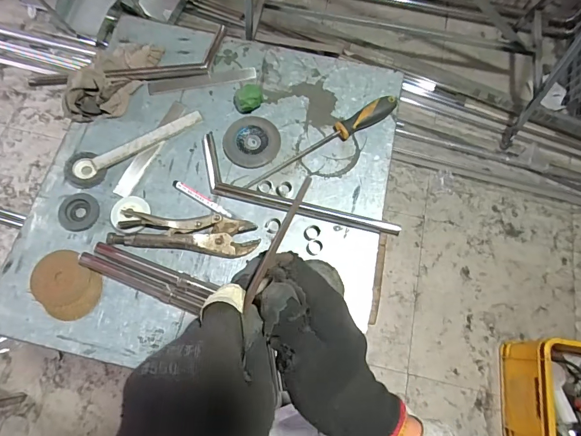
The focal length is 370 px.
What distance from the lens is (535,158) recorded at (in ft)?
5.42

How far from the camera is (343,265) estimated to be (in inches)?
22.61

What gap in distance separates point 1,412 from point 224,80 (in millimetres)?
1400

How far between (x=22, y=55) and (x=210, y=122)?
5.692ft

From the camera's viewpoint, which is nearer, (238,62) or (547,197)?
(238,62)

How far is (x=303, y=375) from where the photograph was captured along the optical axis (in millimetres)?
255

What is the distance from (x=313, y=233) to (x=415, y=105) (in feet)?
4.59

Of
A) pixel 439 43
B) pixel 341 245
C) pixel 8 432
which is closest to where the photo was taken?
pixel 341 245

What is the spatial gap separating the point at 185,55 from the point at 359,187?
411 mm

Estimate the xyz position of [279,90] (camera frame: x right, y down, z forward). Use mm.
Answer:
(-21, -232, 680)

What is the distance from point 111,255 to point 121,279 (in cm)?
4.0

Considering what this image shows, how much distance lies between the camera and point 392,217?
1609 mm

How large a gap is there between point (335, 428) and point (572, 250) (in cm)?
171.7

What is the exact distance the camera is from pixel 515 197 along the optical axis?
1623mm

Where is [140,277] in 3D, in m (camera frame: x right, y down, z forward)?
(-0.222, 0.087, 0.549)

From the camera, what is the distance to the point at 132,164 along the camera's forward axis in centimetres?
61.8

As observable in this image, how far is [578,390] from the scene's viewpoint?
129.5 cm

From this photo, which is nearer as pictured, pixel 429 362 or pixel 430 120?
pixel 429 362

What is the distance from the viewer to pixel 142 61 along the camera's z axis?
2.233ft

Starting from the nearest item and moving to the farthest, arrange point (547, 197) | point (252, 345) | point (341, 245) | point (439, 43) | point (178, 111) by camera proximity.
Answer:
point (252, 345) < point (341, 245) < point (178, 111) < point (547, 197) < point (439, 43)

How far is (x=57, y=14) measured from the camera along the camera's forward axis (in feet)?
5.80

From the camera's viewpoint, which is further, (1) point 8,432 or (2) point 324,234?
(1) point 8,432

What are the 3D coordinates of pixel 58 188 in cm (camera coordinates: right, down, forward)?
(-37.8, -4.8, 60.6)
